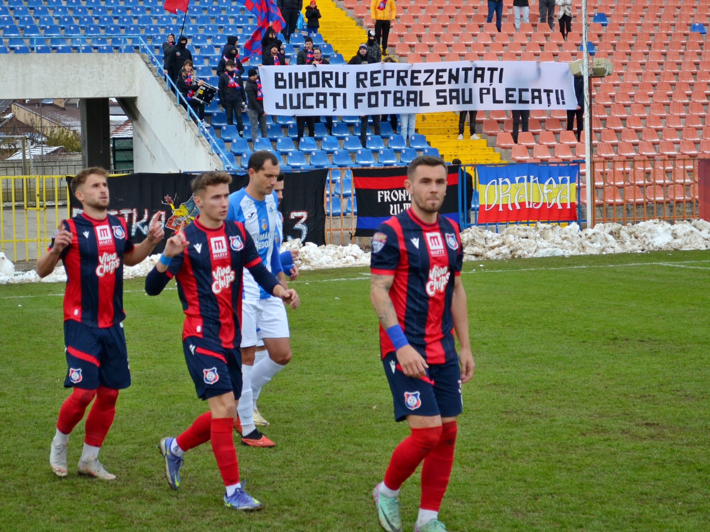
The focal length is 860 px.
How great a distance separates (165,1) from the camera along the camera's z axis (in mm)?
22729

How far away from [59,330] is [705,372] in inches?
284

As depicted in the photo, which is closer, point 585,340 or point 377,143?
point 585,340

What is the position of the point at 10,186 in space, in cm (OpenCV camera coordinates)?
(-1291, -298, 3228)

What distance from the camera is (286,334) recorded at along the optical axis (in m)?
6.22

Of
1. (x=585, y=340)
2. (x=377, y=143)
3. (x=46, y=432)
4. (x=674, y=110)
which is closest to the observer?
(x=46, y=432)

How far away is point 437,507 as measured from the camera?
4.30 metres

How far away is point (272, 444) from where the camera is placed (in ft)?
19.6

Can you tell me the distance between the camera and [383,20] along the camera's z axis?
24.4 meters

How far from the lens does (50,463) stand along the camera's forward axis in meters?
5.45

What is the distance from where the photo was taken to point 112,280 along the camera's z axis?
523 cm

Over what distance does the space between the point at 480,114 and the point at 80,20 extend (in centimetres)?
1221

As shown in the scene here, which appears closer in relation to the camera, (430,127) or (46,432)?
(46,432)

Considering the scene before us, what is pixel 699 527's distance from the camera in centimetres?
440

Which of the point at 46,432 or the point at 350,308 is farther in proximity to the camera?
the point at 350,308

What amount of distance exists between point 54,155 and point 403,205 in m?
37.2

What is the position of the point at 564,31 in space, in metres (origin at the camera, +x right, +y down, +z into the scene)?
(6.87, -7.71, 28.30)

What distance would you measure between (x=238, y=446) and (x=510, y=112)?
67.0 feet

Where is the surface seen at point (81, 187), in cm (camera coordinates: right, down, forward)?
(-165, -47, 521)

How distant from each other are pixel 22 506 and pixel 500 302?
314 inches

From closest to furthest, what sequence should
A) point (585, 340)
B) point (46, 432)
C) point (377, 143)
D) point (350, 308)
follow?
point (46, 432) → point (585, 340) → point (350, 308) → point (377, 143)

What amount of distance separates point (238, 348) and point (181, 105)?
1761 cm

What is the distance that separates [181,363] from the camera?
8.63m
